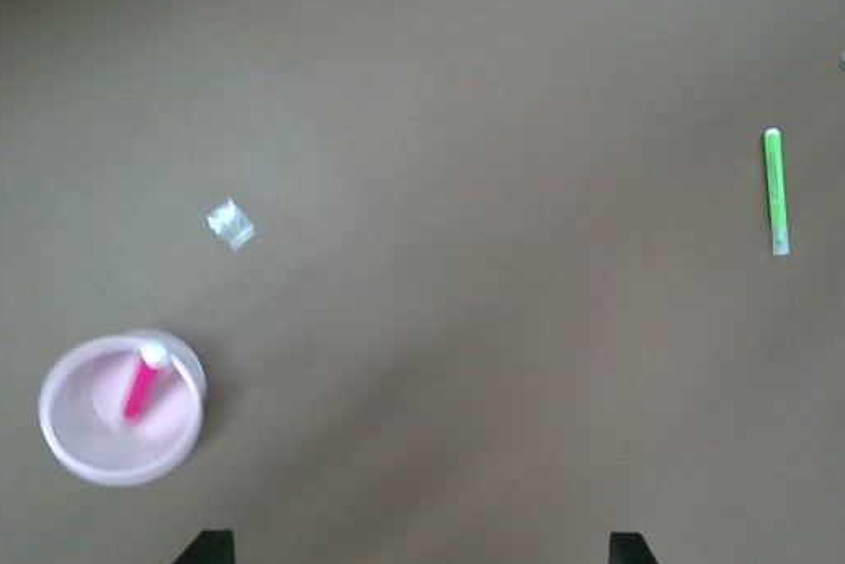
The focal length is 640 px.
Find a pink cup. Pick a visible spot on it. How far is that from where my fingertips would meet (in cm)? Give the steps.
Where the fingertips would meet: at (424, 542), depth ≈ 16.4 cm
Pink cup: at (72, 456), depth ≈ 38.6 cm
Ahead = object depth - fingertip depth = 38.6 - 16.4 = 22.2 cm
Right of the fingertips ≈ -23.0 cm
Down from the fingertips ≈ 3.2 cm
Total distance = √(ahead² + right² + down²) = √(22.2² + (-23.0)² + 3.2²) = 32.1 cm
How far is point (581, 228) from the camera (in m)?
0.60
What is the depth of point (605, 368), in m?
0.61
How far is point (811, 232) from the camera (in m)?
0.69
